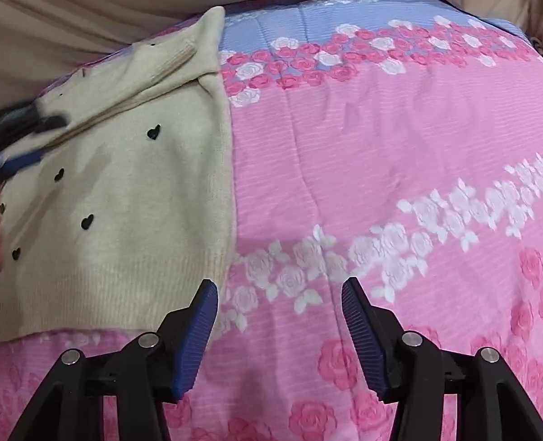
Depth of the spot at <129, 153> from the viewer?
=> 28.3 cm
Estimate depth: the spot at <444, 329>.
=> 17.0 cm
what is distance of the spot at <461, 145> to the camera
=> 23.3 cm
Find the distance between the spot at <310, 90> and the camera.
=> 29.3 cm
